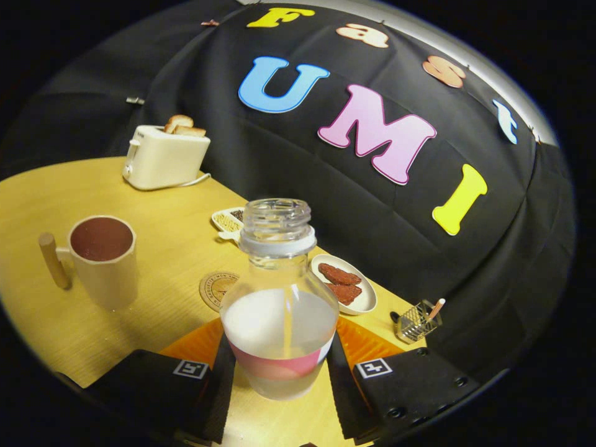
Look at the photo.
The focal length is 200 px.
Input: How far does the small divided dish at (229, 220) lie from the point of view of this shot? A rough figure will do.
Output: About 45 centimeters
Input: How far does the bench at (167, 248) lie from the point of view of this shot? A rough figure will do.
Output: About 30 centimeters
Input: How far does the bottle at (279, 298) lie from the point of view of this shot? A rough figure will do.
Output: About 8 centimeters
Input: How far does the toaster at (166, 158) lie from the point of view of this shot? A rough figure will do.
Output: About 38 centimeters
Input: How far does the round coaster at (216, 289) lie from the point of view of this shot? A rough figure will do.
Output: About 26 centimeters
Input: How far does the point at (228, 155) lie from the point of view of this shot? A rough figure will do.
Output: About 70 centimeters
